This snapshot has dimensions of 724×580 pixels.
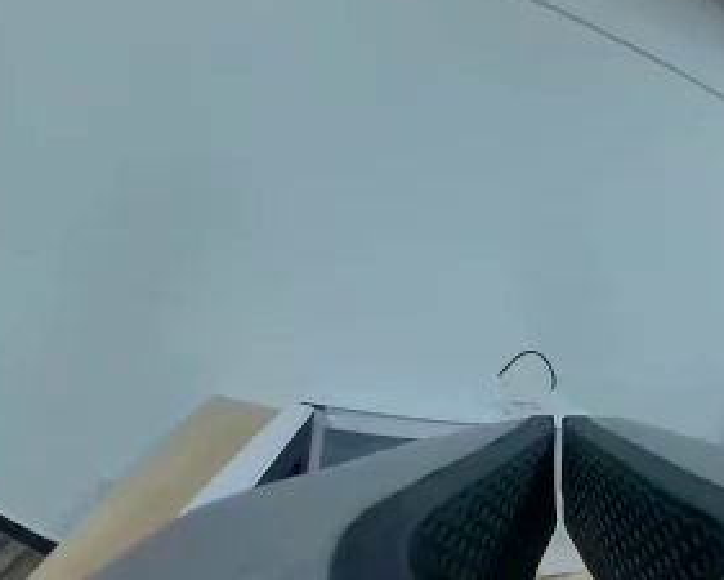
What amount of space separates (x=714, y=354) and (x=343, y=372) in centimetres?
127.0

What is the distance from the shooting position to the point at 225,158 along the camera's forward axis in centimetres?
99.0

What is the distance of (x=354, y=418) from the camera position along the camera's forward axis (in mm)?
490

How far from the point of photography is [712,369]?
1019mm

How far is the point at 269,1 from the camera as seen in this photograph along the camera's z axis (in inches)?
37.46

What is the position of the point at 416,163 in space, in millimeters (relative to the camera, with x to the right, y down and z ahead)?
(125, -323, 982)

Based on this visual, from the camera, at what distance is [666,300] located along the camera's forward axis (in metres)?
1.00

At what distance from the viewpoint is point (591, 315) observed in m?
1.01

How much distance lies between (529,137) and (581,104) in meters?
0.22

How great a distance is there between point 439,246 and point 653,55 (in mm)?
1035

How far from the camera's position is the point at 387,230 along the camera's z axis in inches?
39.33

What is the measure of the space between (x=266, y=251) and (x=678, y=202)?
49.96 inches

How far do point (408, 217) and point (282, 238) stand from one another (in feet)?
1.02

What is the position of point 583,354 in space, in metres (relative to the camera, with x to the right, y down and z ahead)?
(0.627, 0.213, 1.022)

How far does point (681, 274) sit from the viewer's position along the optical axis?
99.1 cm

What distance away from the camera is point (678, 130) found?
0.94 m

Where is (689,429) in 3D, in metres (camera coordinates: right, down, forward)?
(1.096, 0.571, 1.042)

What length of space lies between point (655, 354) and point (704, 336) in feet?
0.80
